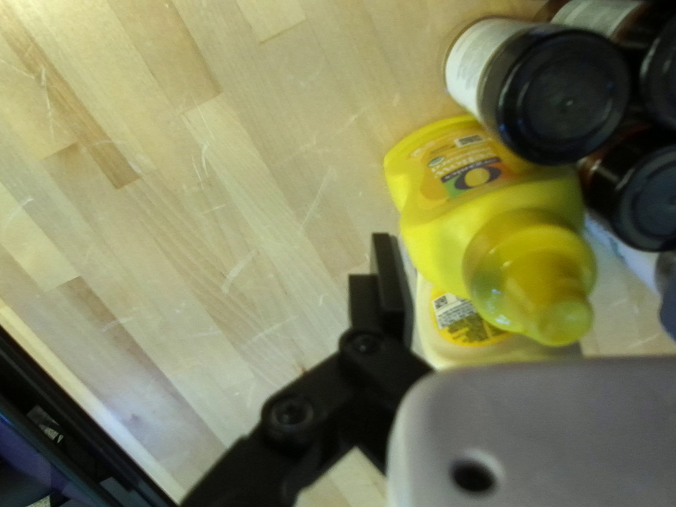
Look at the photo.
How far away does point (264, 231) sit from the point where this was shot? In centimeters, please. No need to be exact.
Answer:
Close to 30 cm.
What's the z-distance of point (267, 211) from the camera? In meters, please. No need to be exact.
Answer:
Estimated at 0.29 m.
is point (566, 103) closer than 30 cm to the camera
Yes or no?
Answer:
Yes
